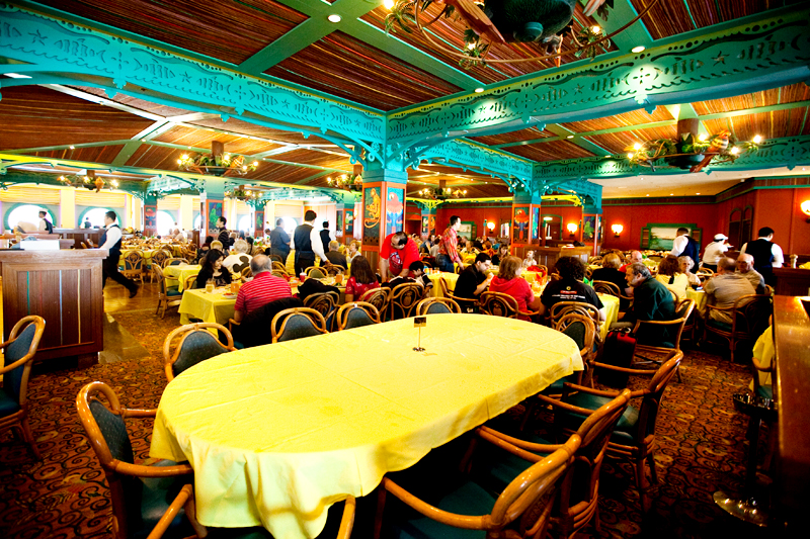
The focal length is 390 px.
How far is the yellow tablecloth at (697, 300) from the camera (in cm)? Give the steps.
Edges: (700, 290), (700, 313)
Real size ≈ 33.0 cm
Size in the image = 313 − 290 = 23 px
Distance = focal length × real size / size in the image = 390 × 33.0 / 23 = 559.6 cm
